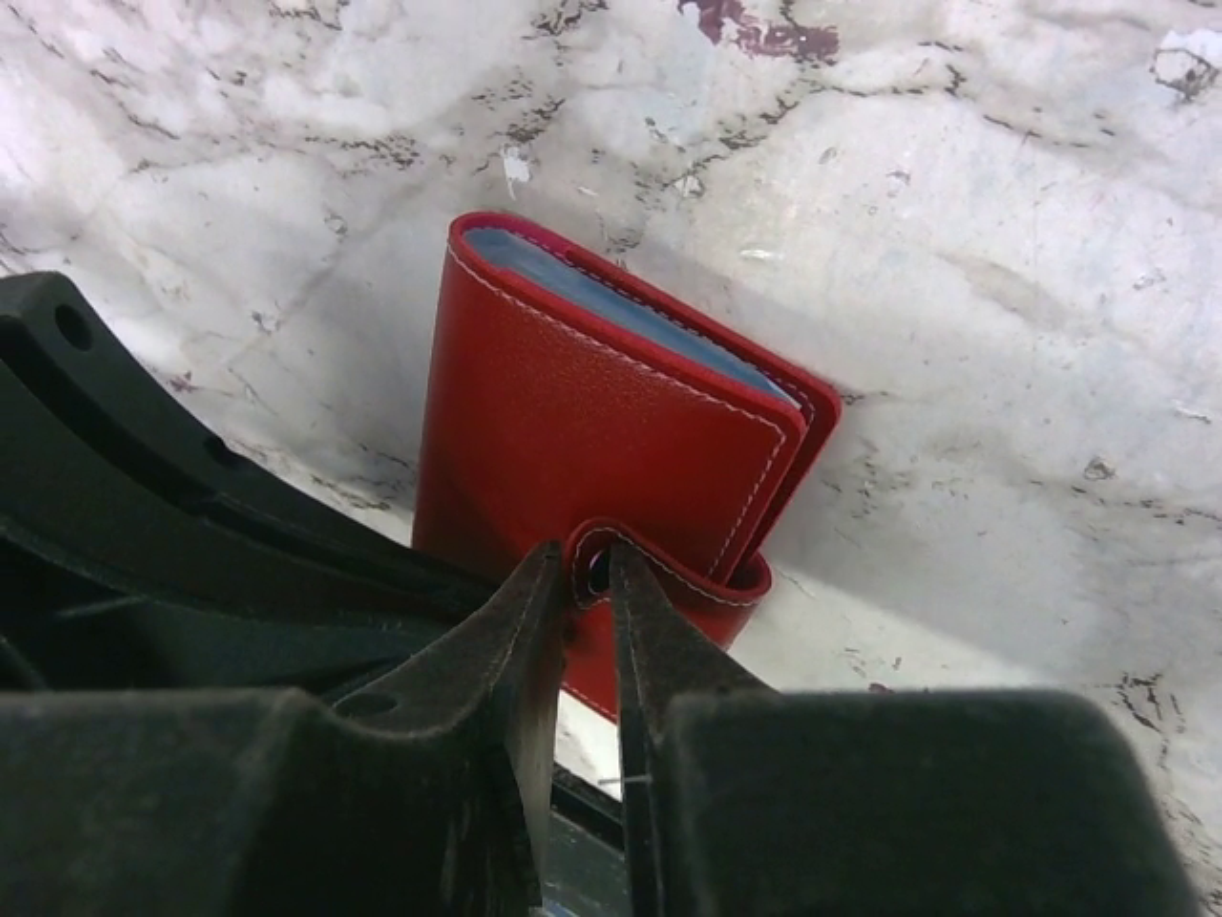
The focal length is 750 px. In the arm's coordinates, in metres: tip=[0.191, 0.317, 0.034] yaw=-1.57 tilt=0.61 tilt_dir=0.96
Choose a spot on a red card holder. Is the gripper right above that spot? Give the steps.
Red card holder: at (596, 411)
Spot straight below the gripper: (591, 557)
Error right in the picture ≈ 0.002 m
Error up in the picture ≈ 0.034 m
Picture right, in the arm's axes = (cos(yaw), sin(yaw)) = (cos(-1.57), sin(-1.57)) = (0.001, -1.000)
Picture up, in the arm's axes = (-sin(yaw), cos(yaw)) = (1.000, 0.001)
Move = error right · picture right + error up · picture up = 0.002 · (0.001, -1.000) + 0.034 · (1.000, 0.001) = (0.034, -0.002) m
Goal = tip + move = (0.191, 0.317) + (0.034, -0.002) = (0.225, 0.315) m
Distance to move = √(0.034² + (-0.002)²) = 0.034 m
Lined up (within 0.02 m)? 0.034 ≥ 0.02, so no
